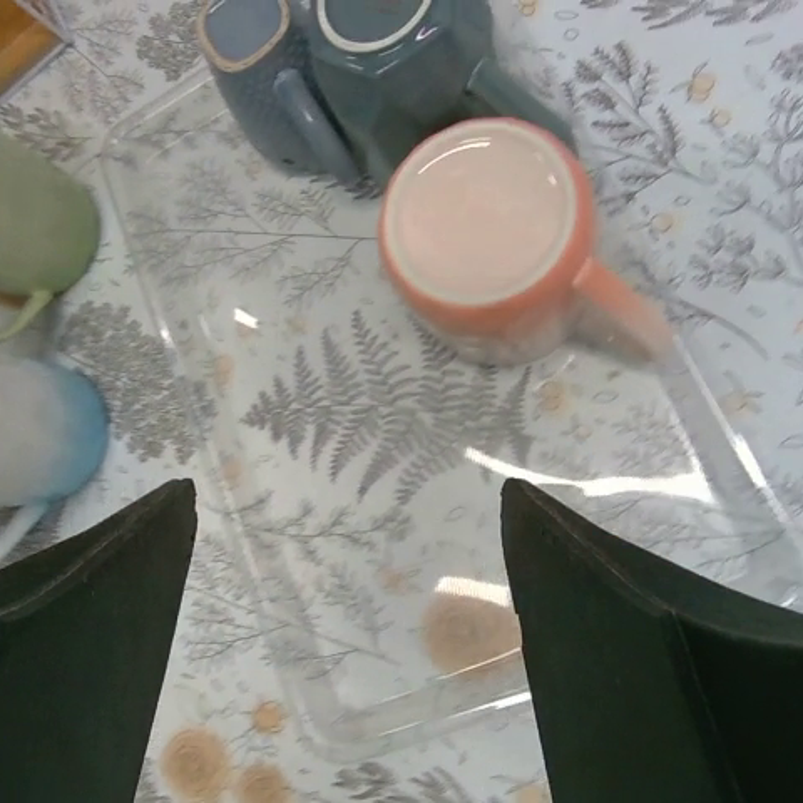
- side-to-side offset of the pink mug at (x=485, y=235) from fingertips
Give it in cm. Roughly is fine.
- Right by 5 centimetres
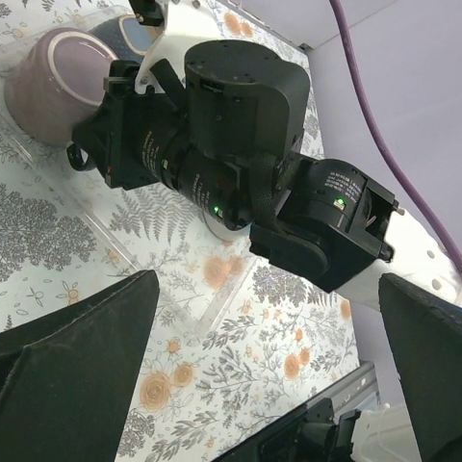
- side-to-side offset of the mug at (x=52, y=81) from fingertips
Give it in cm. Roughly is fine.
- Left by 18 centimetres
